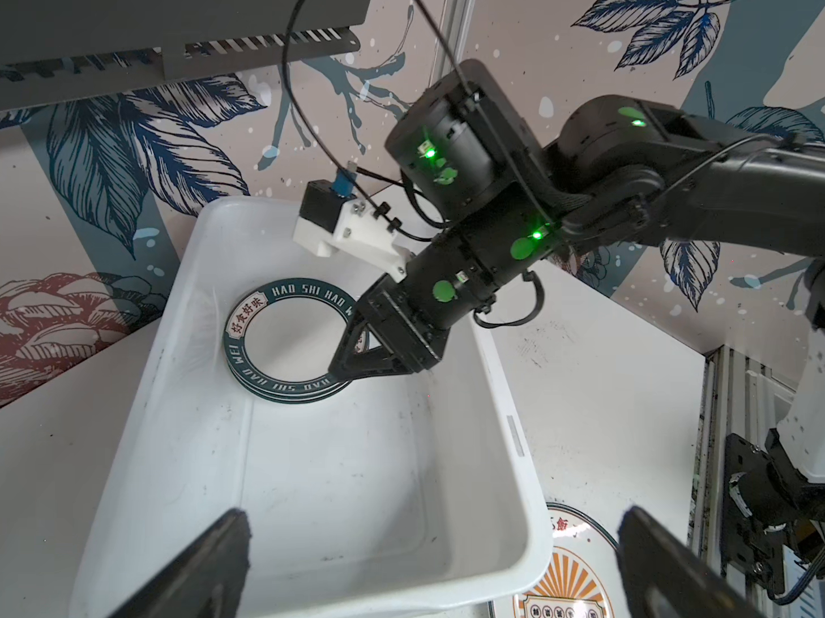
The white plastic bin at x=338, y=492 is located 14.5 inches from the end effector's fingertips.
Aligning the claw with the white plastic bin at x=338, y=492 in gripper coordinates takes 3.9 inches to the left and 10.7 inches down.
